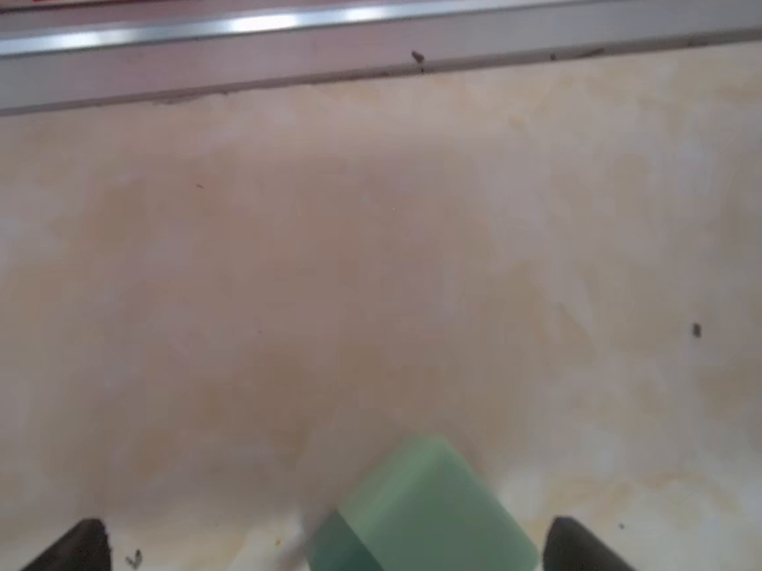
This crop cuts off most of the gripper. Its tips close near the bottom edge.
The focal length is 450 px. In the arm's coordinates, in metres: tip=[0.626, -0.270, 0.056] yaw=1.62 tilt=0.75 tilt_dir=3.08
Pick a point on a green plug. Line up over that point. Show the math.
Green plug: at (425, 560)
Where the gripper would land: (309, 517)
Error right in the image ≈ 0.026 m
Error up in the image ≈ -0.005 m
Image right, in the arm's axes = (cos(yaw), sin(yaw)) = (cos(1.62), sin(1.62)) = (-0.049, 0.999)
Image up, in the arm's axes = (-sin(yaw), cos(yaw)) = (-0.999, -0.049)
Move = error right × image right + error up × image up = 0.026 × (-0.049, 0.999) + (-0.005) × (-0.999, -0.049) = (0.004, 0.026) m
New position = tip + move = (0.626, -0.270) + (0.004, 0.026) = (0.630, -0.244) m
Distance to move = √(0.004² + 0.026²) = 0.026 m
Lined up to begin with (within 0.02 m)? 0.026 ≥ 0.02, so no
